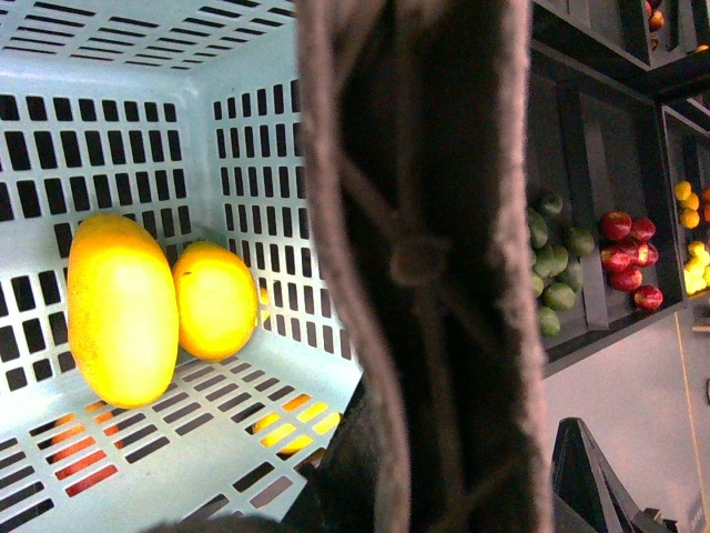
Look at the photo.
So how far is the rounder yellow lemon at (x=216, y=301) from the mint-teal slotted plastic basket at (x=239, y=445)? In millimeters, please. A rough figure will do. Digits only. 96
Compute the norm of the vector from the spot at (x=273, y=300) to the long yellow-orange mango at (x=120, y=310). In millimeters, please. A rough figure will do. Digits only. 109
So how far away from us is the rounder yellow lemon at (x=216, y=301) in this picture? In millimeters, please. A rough figure will do. Digits only. 302
